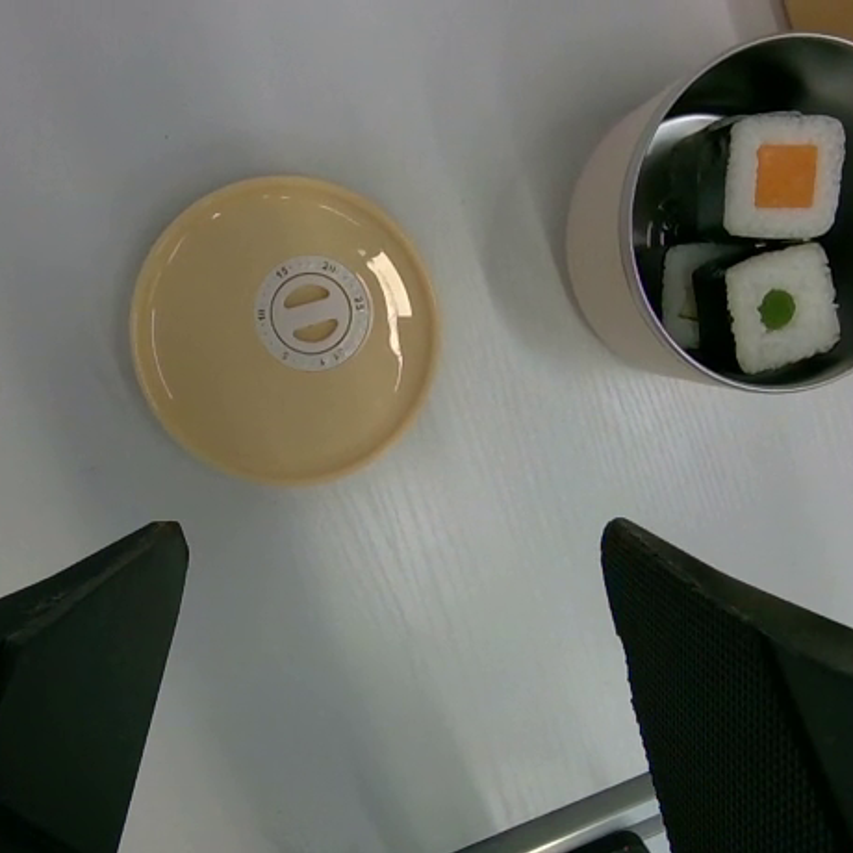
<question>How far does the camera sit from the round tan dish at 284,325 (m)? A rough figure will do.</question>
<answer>0.27 meters.</answer>
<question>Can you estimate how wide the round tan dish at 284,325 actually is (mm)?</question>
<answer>115 millimeters.</answer>
